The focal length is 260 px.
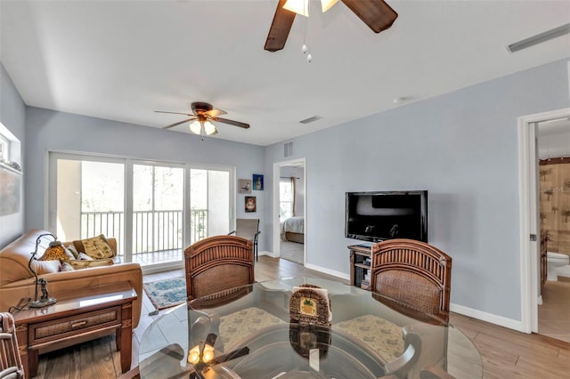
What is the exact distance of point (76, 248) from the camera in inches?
139

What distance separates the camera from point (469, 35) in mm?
2008

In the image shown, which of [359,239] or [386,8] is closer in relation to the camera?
[386,8]

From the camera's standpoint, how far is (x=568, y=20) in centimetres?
187

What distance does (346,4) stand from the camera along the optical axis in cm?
122

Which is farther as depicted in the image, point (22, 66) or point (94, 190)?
point (94, 190)

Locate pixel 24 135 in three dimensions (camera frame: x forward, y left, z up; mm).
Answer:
(3506, 3554, 735)

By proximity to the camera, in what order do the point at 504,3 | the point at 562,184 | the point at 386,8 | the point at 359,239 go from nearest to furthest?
the point at 386,8, the point at 504,3, the point at 359,239, the point at 562,184

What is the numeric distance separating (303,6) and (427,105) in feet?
8.95

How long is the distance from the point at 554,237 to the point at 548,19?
14.3 feet

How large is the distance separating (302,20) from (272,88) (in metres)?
1.17

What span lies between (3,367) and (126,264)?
1.65 meters

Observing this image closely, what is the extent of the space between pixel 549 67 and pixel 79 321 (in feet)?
14.9

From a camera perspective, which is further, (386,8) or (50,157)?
(50,157)

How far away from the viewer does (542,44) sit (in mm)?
2129

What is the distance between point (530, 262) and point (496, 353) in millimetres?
971

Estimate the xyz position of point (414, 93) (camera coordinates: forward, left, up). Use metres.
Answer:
(3.15, -1.59, 1.17)

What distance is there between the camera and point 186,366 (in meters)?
1.30

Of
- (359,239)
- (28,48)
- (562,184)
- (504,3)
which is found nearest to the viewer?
(504,3)

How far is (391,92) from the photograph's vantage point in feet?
10.3

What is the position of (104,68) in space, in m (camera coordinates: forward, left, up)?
(2.52, 1.77, 1.19)

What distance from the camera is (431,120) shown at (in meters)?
3.29

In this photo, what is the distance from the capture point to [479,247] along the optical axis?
9.33 ft
